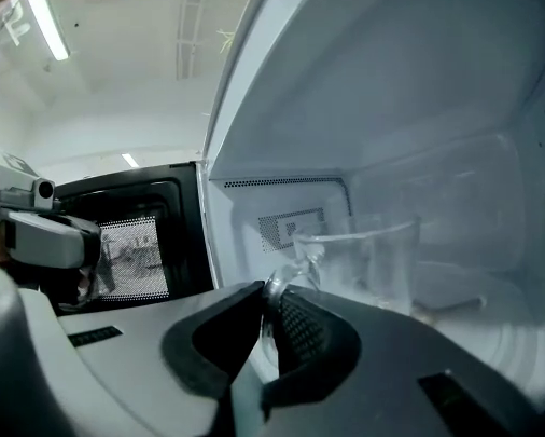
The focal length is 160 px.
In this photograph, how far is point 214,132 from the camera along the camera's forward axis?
120 mm

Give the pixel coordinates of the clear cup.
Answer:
(372, 253)

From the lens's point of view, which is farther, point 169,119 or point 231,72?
point 169,119

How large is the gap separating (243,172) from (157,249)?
0.15m

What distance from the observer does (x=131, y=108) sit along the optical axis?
5.796 ft

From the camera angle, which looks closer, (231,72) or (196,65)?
(231,72)

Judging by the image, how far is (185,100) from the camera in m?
2.12

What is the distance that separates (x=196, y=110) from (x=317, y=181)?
2950 millimetres

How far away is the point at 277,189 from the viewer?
238 millimetres

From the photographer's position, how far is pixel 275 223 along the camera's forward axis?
0.804ft

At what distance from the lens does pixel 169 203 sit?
182 millimetres

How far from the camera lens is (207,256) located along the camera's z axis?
7.88 inches

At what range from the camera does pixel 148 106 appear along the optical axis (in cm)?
188.2

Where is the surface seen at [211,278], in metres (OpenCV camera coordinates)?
(-0.079, 0.081, 0.204)

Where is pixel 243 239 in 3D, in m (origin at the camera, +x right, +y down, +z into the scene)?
(-0.039, 0.028, 0.220)

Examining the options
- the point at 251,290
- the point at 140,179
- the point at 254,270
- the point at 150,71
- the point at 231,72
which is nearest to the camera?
the point at 231,72

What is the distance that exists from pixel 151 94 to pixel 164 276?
10.682 ft

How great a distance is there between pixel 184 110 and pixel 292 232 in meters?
3.01
